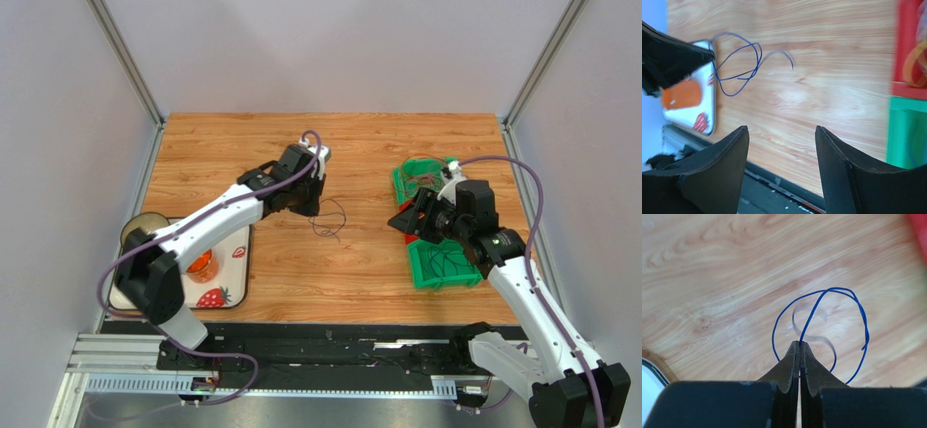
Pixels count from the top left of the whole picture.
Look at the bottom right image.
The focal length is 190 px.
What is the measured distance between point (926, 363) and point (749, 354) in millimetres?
323

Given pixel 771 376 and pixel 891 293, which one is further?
pixel 891 293

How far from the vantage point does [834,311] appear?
299 mm

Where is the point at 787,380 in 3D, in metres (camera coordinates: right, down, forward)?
(0.001, 0.024, 0.077)

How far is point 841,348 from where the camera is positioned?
312mm

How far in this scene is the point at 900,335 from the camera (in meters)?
0.32

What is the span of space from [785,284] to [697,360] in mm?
171

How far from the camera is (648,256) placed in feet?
0.86

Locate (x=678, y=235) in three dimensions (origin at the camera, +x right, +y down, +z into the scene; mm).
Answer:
(-135, -110, 260)

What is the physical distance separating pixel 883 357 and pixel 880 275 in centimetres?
14.1

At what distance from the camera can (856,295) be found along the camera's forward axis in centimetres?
29.8

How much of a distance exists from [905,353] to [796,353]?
30.2 cm

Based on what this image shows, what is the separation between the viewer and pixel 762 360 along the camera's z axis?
0.991 feet

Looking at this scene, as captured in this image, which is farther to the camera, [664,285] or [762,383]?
[664,285]

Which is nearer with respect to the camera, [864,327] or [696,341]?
[696,341]

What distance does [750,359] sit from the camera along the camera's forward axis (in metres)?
0.30

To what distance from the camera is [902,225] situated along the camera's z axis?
28.5cm
